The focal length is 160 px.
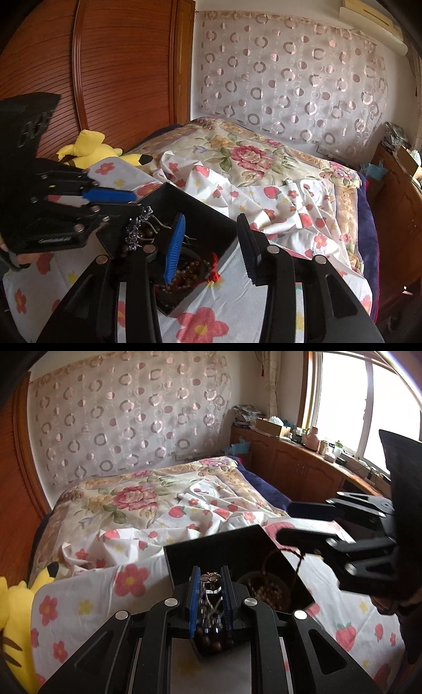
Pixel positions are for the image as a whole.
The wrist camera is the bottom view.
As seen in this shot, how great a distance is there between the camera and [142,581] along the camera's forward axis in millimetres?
199

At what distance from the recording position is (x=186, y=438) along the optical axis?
1.645 m

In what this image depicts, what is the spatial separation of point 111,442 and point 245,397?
1.718 m

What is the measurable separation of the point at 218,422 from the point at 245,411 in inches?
14.36

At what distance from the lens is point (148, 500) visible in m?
0.807

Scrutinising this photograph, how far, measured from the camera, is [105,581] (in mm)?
189

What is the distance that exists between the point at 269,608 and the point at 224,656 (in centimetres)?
11.7

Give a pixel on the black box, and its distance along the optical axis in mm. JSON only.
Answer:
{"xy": [211, 554], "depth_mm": 197}

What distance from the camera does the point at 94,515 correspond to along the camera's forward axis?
68.2 cm

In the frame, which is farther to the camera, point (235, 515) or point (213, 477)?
point (213, 477)

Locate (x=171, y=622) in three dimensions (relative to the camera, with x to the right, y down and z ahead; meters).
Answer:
(-0.019, 0.044, 0.067)

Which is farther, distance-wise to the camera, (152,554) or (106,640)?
(152,554)

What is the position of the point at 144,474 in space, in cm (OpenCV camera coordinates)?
(-46.2, -38.8, 102.5)

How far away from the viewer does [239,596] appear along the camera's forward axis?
8.4 centimetres

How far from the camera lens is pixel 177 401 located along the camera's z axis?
1.312 metres

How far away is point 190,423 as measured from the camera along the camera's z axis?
1540mm

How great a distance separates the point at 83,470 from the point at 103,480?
795 millimetres

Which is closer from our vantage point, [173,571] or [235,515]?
[173,571]
